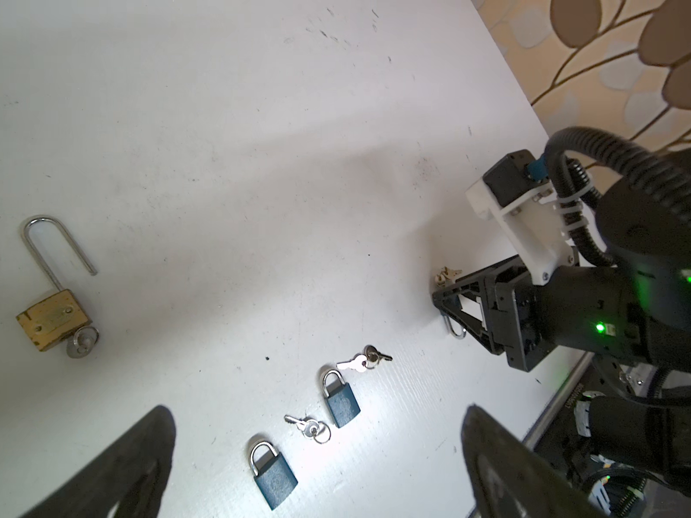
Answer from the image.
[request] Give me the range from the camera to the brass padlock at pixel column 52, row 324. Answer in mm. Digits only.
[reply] 169
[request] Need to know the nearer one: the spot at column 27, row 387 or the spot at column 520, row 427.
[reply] spot at column 27, row 387
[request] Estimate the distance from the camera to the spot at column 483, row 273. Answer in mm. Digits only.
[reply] 254
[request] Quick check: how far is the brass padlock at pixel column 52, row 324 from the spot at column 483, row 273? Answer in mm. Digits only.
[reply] 317
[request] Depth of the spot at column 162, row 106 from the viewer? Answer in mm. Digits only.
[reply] 244
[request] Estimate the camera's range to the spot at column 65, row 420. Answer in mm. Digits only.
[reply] 170
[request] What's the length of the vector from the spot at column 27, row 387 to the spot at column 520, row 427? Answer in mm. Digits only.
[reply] 436
